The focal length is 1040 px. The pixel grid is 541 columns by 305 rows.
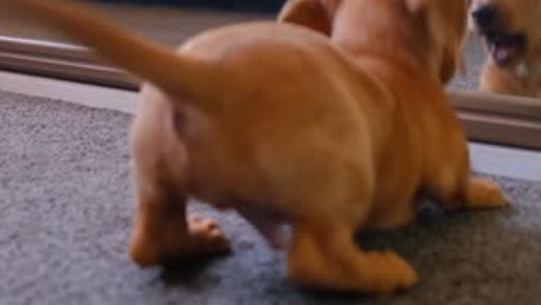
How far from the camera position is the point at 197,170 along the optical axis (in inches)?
24.7

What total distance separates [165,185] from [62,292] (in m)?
0.10

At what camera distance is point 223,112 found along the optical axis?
62 cm

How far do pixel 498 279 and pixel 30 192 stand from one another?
0.39 m

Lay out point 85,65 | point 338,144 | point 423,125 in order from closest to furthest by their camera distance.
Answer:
point 338,144 → point 423,125 → point 85,65

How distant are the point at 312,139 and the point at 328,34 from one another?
236 millimetres

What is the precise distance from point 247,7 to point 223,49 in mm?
1307

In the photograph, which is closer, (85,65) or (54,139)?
(54,139)

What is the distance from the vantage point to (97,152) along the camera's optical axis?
3.42ft

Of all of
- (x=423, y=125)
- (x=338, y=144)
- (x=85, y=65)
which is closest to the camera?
(x=338, y=144)

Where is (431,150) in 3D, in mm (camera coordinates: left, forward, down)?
(-122, 807, -1)

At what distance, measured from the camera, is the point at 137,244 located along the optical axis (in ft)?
2.25

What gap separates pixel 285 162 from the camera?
2.03 feet

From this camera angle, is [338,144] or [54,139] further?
[54,139]

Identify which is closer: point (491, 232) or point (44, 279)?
point (44, 279)

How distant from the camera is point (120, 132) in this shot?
1143mm

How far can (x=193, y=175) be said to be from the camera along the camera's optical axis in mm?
630

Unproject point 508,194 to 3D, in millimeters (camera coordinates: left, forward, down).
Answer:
(-211, 952, 37)

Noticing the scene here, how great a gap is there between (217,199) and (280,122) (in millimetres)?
62

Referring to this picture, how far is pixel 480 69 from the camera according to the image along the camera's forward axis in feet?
3.88

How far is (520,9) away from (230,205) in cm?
58

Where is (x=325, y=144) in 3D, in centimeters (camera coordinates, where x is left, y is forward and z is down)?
(-3, 64, -1)

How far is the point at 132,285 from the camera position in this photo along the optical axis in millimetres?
677
